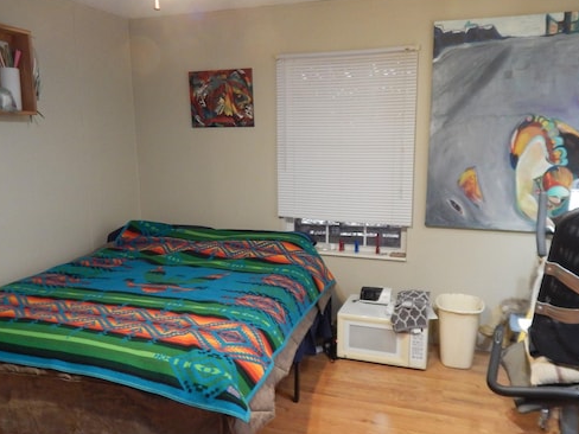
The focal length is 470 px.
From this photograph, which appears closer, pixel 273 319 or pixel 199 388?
pixel 199 388

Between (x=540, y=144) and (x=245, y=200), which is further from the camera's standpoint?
(x=245, y=200)

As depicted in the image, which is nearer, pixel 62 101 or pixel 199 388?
pixel 199 388

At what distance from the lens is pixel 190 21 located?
11.7 ft

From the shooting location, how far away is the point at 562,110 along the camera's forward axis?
2866 mm

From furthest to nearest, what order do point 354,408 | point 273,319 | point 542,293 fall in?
1. point 354,408
2. point 273,319
3. point 542,293

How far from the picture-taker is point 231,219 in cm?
376

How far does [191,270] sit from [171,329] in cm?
93

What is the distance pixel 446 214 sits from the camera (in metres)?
3.19

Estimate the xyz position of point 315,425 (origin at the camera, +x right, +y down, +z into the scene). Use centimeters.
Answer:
(13, 110, 246)

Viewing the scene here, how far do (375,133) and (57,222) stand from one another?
222cm

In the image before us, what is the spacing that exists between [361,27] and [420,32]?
39cm

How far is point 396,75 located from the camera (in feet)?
10.4

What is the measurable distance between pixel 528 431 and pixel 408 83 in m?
2.17

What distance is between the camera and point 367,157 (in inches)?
131

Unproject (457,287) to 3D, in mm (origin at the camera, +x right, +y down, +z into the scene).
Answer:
(1171, 493, 3273)

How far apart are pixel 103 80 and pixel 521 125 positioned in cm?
291

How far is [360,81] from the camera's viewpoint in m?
3.26

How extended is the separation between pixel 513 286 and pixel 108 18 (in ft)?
11.3

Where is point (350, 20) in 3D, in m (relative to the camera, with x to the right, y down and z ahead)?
(0.41, -1.32, 3.22)

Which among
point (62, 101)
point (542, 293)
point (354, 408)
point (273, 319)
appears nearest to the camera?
point (542, 293)

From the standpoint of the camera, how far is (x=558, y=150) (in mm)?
2892

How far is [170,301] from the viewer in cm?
223
